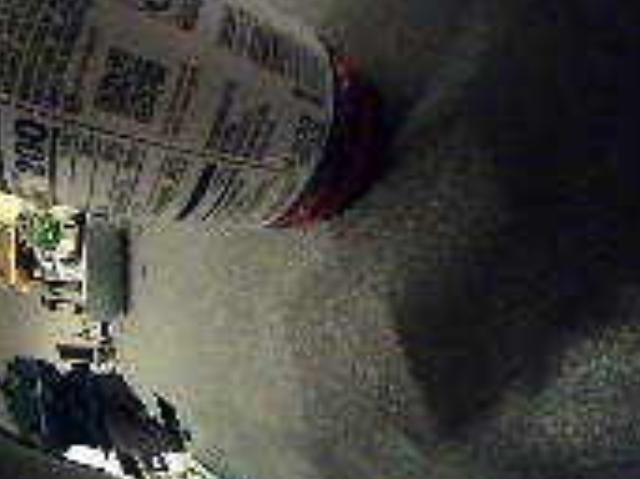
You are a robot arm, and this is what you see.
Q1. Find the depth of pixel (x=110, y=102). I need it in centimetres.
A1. Around 3.5 cm.

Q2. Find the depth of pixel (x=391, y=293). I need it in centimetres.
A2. Around 8.2 cm.

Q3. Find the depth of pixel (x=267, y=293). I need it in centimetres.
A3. Around 12.6 cm.

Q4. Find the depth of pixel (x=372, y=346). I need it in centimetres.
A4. Around 8.8 cm.

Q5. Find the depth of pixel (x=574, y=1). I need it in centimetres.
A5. Around 3.5 cm.

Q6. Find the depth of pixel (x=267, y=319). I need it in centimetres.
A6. Around 12.6 cm.

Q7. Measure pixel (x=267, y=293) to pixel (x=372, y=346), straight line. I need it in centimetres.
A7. My estimate is 5.4 cm.

